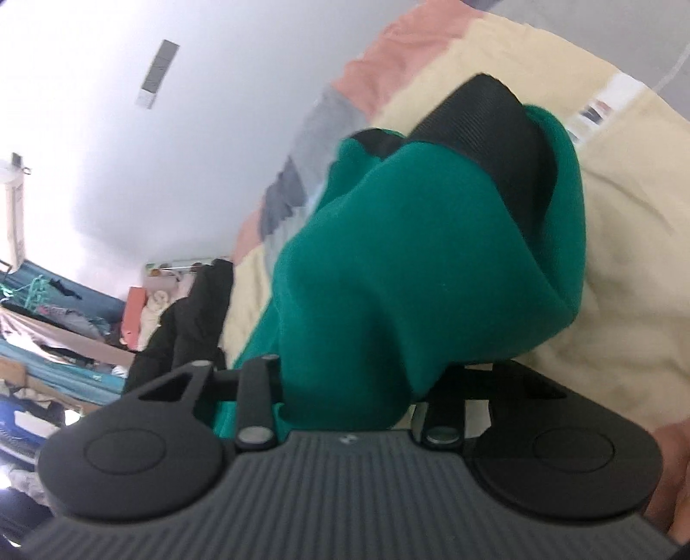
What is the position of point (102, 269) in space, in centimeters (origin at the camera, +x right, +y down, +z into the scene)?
(-178.2, -2.5, 176.7)

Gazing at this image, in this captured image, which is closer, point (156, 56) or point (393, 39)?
point (393, 39)

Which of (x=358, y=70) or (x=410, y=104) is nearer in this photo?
(x=410, y=104)

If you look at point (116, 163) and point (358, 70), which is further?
point (116, 163)

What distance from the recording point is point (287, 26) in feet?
3.637

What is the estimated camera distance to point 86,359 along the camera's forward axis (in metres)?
1.261

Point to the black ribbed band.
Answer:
(496, 125)

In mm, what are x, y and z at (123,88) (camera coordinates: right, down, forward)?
(-1151, -922, 1088)

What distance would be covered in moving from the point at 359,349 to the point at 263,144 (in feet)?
5.458

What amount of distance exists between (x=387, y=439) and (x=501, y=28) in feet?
1.219

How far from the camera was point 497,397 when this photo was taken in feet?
0.241

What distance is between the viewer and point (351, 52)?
49.08 inches

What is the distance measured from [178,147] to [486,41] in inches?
63.63

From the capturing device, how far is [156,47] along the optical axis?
1.012 m

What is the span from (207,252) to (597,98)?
2077 mm

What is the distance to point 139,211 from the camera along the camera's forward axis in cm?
158.3

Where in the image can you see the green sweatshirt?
[410, 267]

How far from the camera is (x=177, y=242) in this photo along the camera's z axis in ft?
5.927

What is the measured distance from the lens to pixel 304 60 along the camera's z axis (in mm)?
1246
